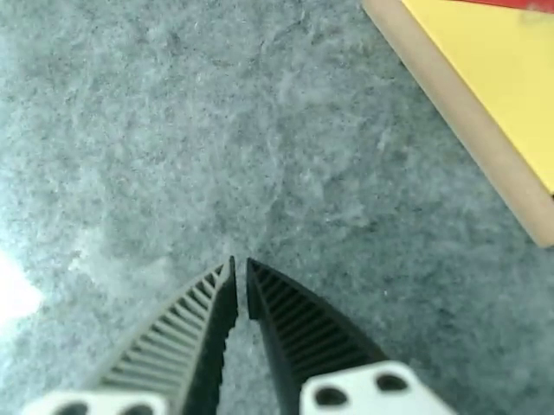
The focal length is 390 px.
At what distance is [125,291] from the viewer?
6.12 inches

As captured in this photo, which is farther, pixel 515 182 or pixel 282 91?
pixel 282 91

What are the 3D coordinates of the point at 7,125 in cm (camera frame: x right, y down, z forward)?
(-12.7, -3.9, 18.5)

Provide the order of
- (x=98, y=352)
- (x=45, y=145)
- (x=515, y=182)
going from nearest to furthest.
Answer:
(x=515, y=182), (x=98, y=352), (x=45, y=145)

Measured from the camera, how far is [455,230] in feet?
0.447

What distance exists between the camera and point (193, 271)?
0.498 ft

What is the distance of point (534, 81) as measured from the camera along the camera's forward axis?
13.0 cm

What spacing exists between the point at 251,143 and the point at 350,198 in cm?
4.5

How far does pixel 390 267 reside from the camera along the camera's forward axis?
0.138 meters

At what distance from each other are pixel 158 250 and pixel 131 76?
0.081 m

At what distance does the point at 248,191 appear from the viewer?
0.505 ft

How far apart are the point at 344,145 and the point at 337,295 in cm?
5.6

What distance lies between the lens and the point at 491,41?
0.135 m

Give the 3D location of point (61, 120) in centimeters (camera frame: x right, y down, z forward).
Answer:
(-9.9, -4.0, 17.9)

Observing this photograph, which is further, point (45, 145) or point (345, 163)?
point (45, 145)

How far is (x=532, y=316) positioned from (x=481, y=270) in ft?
0.067

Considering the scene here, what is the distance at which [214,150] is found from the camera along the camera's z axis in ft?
0.526

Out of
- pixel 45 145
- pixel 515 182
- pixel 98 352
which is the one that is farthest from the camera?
pixel 45 145

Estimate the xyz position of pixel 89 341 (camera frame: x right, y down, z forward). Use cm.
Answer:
(-7.3, 5.2, 15.4)

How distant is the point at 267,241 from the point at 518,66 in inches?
4.16

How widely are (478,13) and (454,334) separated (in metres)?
0.111

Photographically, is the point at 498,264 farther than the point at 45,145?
No

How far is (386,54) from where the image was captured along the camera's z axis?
0.505ft
